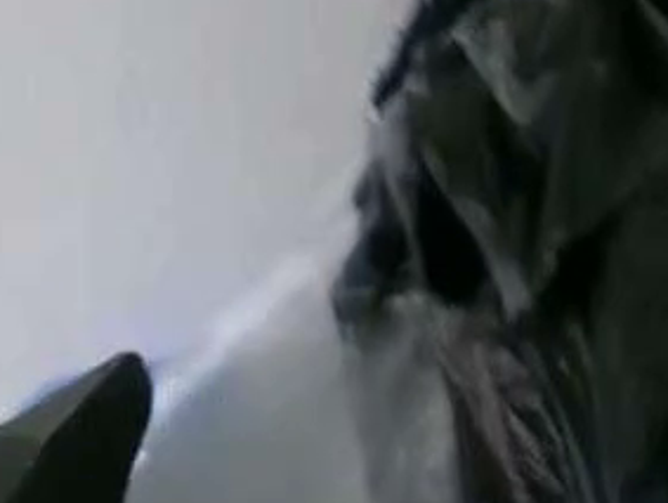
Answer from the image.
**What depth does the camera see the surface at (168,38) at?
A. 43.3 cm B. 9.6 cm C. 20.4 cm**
C

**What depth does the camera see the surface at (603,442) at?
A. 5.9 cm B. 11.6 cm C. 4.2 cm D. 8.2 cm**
B

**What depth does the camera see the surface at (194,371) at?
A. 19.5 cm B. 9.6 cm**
A

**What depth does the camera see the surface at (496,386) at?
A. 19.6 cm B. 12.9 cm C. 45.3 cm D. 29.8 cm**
B

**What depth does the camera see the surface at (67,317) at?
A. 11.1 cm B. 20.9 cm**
B

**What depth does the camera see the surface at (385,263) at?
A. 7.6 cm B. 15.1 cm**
B

